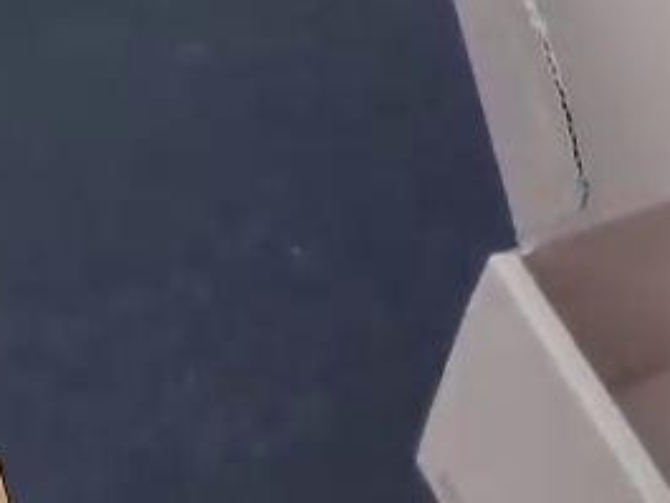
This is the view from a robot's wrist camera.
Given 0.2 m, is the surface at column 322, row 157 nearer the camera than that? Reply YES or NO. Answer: NO
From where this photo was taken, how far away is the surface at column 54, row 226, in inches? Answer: 14.8
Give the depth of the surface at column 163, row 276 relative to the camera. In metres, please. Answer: 0.371
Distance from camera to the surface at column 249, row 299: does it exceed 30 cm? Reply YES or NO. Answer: YES
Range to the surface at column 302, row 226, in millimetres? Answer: 389
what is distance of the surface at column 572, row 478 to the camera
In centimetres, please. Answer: 27.1
